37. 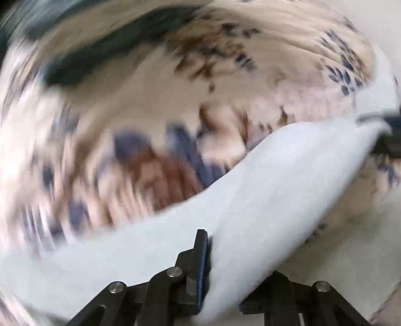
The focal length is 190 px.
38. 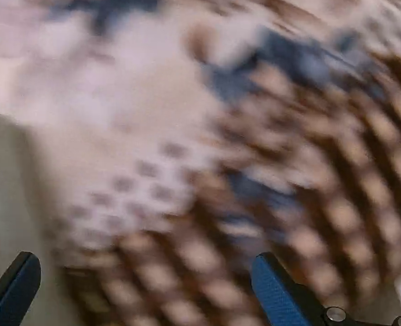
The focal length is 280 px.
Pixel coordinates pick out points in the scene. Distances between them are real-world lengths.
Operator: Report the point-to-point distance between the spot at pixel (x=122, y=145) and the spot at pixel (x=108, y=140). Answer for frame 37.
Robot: 2.8 centimetres.
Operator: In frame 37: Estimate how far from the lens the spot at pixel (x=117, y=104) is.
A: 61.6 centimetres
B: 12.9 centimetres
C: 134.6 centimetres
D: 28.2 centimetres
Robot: D
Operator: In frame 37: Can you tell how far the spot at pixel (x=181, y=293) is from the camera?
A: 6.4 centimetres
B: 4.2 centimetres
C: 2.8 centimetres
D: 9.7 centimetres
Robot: A
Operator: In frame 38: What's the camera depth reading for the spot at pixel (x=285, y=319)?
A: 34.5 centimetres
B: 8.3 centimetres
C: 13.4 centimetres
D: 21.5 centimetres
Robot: B
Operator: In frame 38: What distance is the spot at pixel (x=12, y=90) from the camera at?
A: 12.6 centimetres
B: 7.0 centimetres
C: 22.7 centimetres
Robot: C
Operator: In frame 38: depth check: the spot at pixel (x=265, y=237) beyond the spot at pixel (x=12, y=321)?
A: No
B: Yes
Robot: B
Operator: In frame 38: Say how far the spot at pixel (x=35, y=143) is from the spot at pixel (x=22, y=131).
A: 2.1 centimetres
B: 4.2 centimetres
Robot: A
